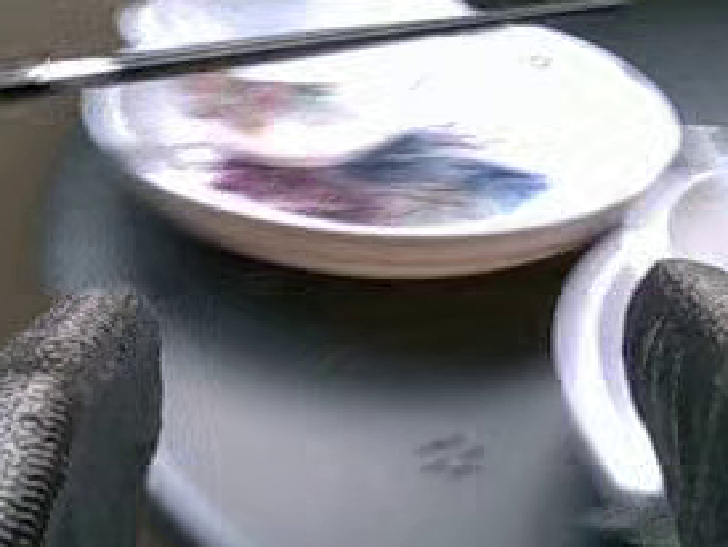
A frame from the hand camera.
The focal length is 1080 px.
In this image, is point 184,22 over 300mm away from the camera?
[A] No [B] Yes
Answer:
B
What distance is there between point 229,272 and point 657,396?
[A] 144mm [B] 284mm
Answer:
B
Distance of point 686,359 from the lens?
[A] 153mm [B] 93mm
Answer:
B
Is it point 495,176 or point 460,253 that's farther from the camera?
[A] point 495,176 [B] point 460,253
Answer:
A
I'd like to know which is nearer the camera: point 229,272 or point 1,521.
[A] point 229,272 [B] point 1,521
Answer:
B
Camera distance of point 657,396?
[A] 279mm [B] 168mm [C] 463mm [D] 101mm
Answer:
D
